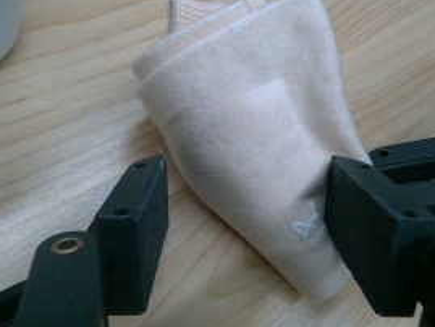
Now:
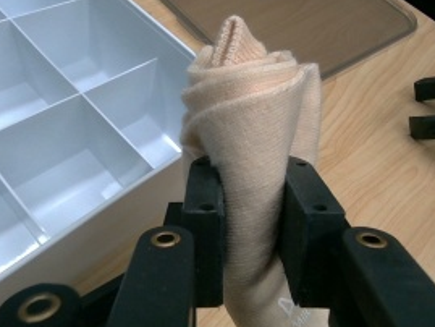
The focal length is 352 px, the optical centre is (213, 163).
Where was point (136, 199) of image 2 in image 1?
out of view
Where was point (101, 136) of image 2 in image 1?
out of view
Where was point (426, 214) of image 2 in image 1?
out of view
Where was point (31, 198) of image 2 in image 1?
out of view
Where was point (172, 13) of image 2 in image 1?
out of view
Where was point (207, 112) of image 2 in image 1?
moved
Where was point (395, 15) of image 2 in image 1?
out of view
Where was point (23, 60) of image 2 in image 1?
out of view
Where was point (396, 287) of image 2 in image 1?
on the gripper
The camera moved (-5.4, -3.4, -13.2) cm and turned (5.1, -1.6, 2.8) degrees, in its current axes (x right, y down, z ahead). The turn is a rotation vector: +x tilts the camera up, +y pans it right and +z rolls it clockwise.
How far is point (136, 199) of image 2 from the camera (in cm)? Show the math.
Same point in image 1: out of view, so can't triangulate
Estimated depth ≈ 17.2 cm
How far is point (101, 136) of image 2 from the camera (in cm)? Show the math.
Same point in image 1: out of view, so can't triangulate
Estimated depth ≈ 21.8 cm
